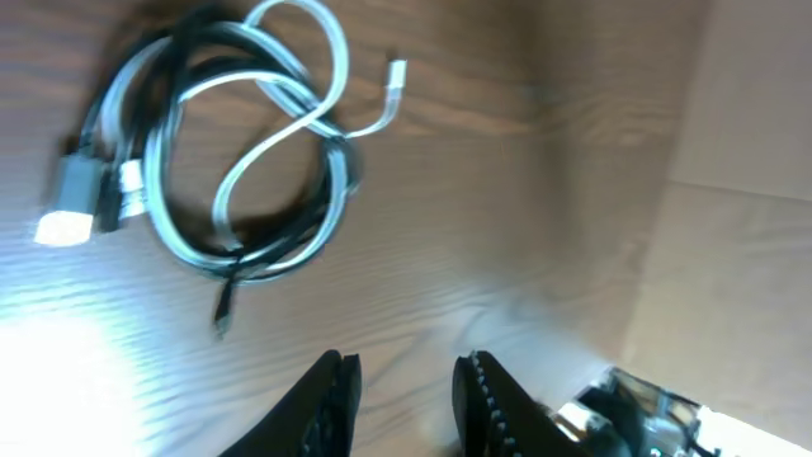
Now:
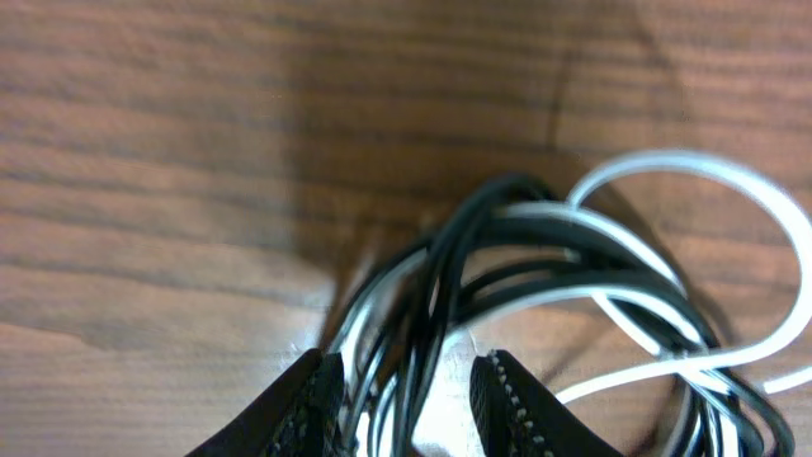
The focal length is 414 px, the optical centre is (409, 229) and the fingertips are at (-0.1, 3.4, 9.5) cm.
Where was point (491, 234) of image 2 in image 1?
[205, 37]
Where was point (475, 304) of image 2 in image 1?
[197, 77]
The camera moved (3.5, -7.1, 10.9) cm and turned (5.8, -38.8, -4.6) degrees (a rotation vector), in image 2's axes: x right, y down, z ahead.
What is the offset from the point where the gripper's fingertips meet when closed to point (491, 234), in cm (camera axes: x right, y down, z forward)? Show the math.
Same point in image 1: (205, 37)
Lens distortion: small
Without the rotation = (205, 37) rotated by (-5.8, 38.8, 4.6) degrees = (516, 95)
Shift in y = 95 − 234 = -139 px
Pixels from centre = 95 − 229 = -134 px
Depth = (focal length × move down − pixels from centre × move ahead) / shift = (414 × (-7.1) − (-134) × 10.9) / (-139) = (-2939.4 − (-1460.6)) / (-139) = -1478.8 / (-139) = 10.6 cm
Right of the camera = (x − centre x) × depth / focal length = (491 − 409) × 10.6 / 414 = 2.1 cm
Down from the camera = (y − centre y) × depth / focal length = (234 − 229) × 10.6 / 414 = 0.1 cm
From the fingertips = (right, down, depth) − fingertips = (2.1, 0.1, 10.6) − (-0.1, 3.4, 9.5) = (2.2, -3.3, 1.1) cm
If I closed now, would that point be between the fingertips? no
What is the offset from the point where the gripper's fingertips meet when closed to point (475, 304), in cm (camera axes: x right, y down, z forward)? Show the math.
Same point in image 1: (197, 77)
Lens distortion: small
Without the rotation = (197, 77) rotated by (-5.8, 38.8, 4.6) degrees = (506, 131)
Shift in y = 131 − 304 = -173 px
Pixels from centre = 131 − 229 = -98 px
Depth = (focal length × move down − pixels from centre × move ahead) / shift = (414 × (-7.1) − (-98) × 10.9) / (-173) = (-2939.4 − (-1068.2)) / (-173) = -1871.2 / (-173) = 10.8 cm
Right of the camera = (x − centre x) × depth / focal length = (475 − 409) × 10.8 / 414 = 1.7 cm
Down from the camera = (y − centre y) × depth / focal length = (304 − 229) × 10.8 / 414 = 2.0 cm
From the fingertips = (right, down, depth) − fingertips = (1.7, 2.0, 10.8) − (-0.1, 3.4, 9.5) = (1.8, -1.4, 1.3) cm
If I closed now, would that point be between the fingertips? no
